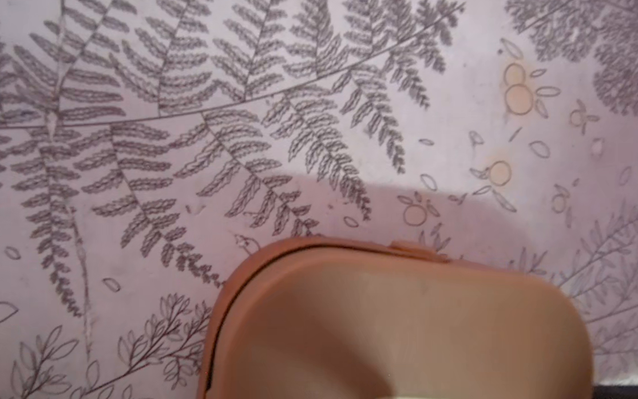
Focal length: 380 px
(1) How far off is the spot at column 428, row 184 from whoever took this picture?
[A] 5 in [B] 10 in
Solution: A
(2) What distance is the spot at column 206, row 122 from the camera at?
[A] 4 in [B] 3 in
Solution: A
(3) please estimate depth for the spot at column 540, row 196
[A] 5 in [B] 3 in
Solution: A
(4) Which of the spot at column 73, row 170 and the spot at column 454, row 195 is at the front, depth-wise?
[A] the spot at column 454, row 195 [B] the spot at column 73, row 170
Solution: B
(5) So how far away from us is the spot at column 135, row 380 in this picture?
[A] 4 in [B] 2 in
Solution: A
